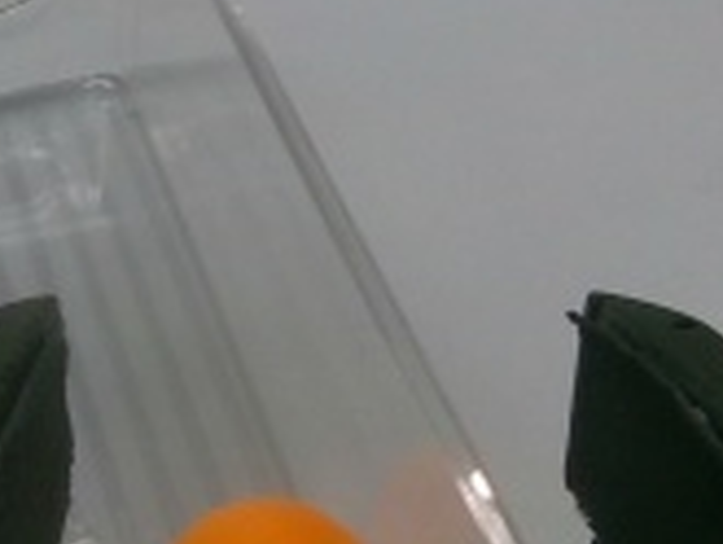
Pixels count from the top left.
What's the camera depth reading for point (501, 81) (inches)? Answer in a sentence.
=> I'd say 11.2 inches.
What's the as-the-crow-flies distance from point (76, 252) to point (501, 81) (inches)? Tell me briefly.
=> Straight line: 5.3 inches.
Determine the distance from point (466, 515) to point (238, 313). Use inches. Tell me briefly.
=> Looks like 2.7 inches.
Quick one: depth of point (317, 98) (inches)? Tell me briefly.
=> Somewhere near 10.4 inches.
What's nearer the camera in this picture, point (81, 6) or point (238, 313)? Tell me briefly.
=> point (238, 313)
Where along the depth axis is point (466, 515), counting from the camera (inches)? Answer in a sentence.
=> That's 8.1 inches.
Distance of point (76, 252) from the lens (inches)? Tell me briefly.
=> About 8.6 inches.
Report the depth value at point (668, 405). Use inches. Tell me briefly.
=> 3.3 inches or so.
